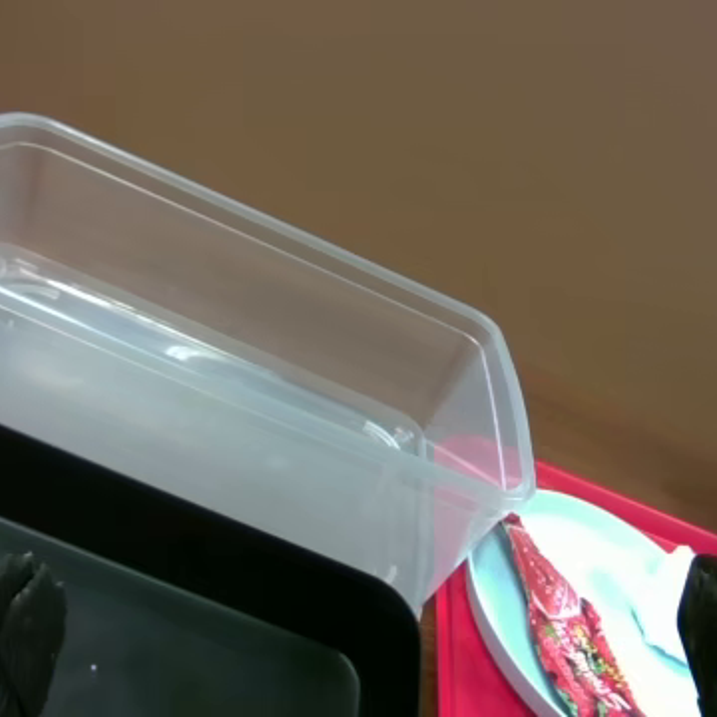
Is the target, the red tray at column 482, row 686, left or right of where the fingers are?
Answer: Right.
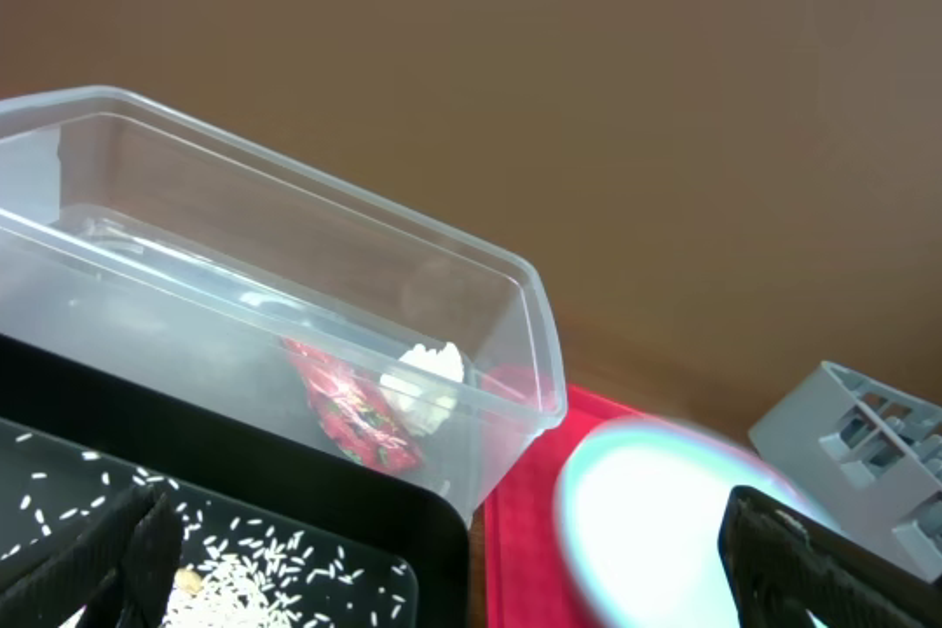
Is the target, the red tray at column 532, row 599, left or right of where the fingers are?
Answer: Right.
